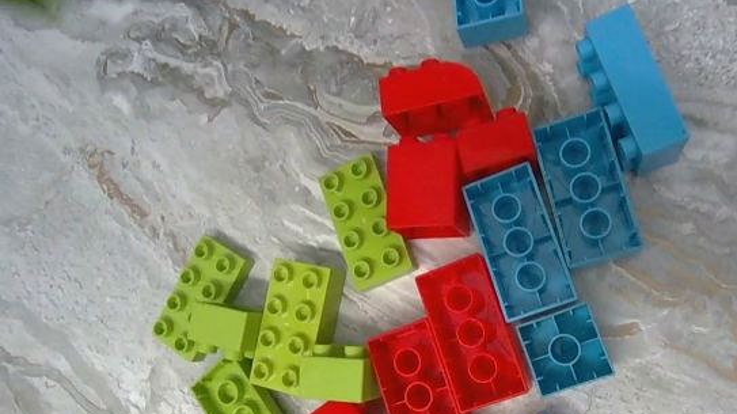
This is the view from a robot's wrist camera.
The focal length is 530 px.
If a visual-servo error is the lime green brick located at column 303, row 299's pixel position minus the blue brick located at column 523, row 255's, does the x part of that error point right or left?
a. left
b. right
a
If a person has spotted the blue brick located at column 523, row 255, is looking leftward in the picture the right advice for finding the lime green brick located at column 303, row 299?
a. yes
b. no
a
